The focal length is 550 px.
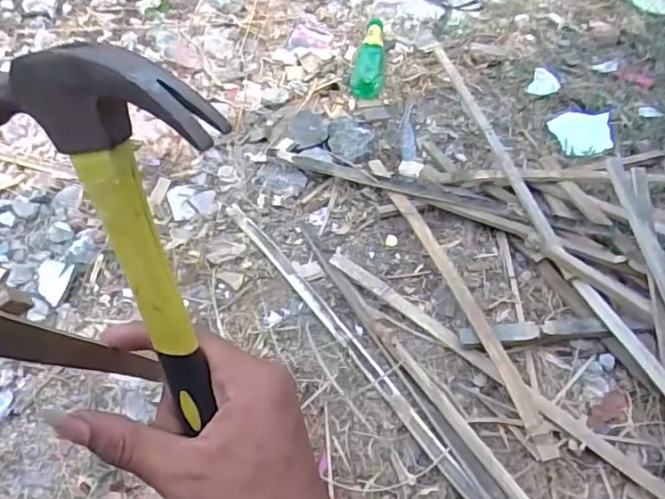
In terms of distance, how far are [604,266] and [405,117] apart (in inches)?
16.65

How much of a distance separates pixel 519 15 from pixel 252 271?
83.1cm

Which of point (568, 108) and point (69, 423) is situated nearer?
point (69, 423)

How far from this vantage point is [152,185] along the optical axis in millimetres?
849

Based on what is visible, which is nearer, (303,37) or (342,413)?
(342,413)

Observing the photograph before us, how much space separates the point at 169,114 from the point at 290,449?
0.15m

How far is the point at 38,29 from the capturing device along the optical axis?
1.01 m

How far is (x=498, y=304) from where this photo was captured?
2.404 feet

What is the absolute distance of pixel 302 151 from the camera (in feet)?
2.96

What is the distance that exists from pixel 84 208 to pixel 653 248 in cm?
78.1

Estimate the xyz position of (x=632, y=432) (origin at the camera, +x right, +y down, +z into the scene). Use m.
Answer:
(0.345, 0.211, 0.635)

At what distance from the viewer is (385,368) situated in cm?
66.9

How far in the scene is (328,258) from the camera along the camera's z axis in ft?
2.49

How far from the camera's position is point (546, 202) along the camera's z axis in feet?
2.79

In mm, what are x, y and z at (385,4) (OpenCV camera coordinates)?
(112, -520, 1170)

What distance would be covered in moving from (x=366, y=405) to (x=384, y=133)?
1.659 ft

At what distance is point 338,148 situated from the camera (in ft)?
2.94

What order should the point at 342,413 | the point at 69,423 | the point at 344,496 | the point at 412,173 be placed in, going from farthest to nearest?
1. the point at 412,173
2. the point at 342,413
3. the point at 344,496
4. the point at 69,423

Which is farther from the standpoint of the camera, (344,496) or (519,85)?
(519,85)

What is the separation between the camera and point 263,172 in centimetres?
88.0

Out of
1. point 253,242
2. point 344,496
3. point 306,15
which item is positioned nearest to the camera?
point 344,496

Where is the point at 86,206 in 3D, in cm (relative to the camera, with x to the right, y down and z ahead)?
(-36.6, -6.4, 81.6)

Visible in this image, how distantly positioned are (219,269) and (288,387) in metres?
0.53
